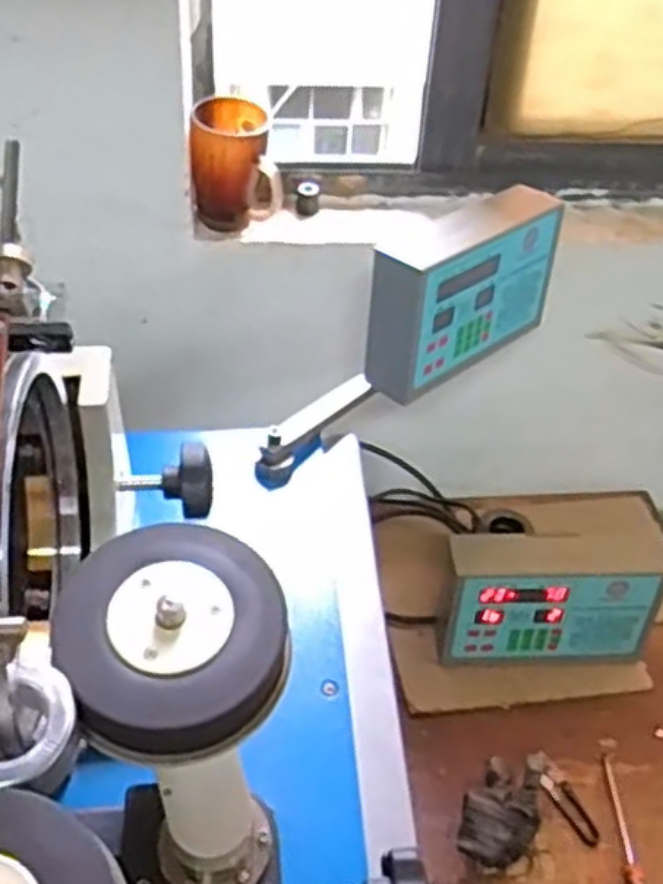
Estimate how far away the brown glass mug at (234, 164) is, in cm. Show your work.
Endpoints: (233, 95), (222, 233)
Physical span ~ 14.3 cm
Apparent span = sqrt((233 - 222)**2 + (233 - 95)**2) = 138 px
Focal length ~ 940 px
Depth = focal length * physical span / apparent span = 940 * 14.3 / 138 = 97.4 cm
